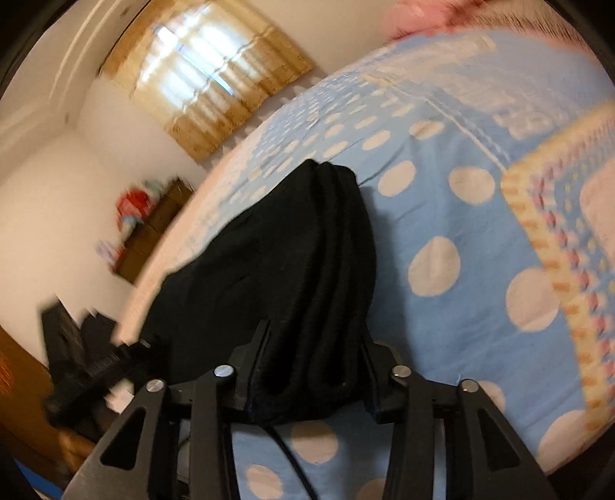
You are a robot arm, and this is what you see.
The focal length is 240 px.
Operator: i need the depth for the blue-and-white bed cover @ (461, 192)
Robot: approx. 107 mm
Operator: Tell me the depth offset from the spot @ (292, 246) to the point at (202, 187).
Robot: approx. 889 mm
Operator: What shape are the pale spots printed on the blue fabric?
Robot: Round dots
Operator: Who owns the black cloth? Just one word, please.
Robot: Unknown
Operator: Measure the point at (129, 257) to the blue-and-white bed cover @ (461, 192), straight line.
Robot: approx. 2220 mm
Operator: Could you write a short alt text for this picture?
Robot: A gripper holds a bunched-up piece of black fabric over a bed with a patterned blue cover.
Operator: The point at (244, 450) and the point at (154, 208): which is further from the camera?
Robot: the point at (154, 208)
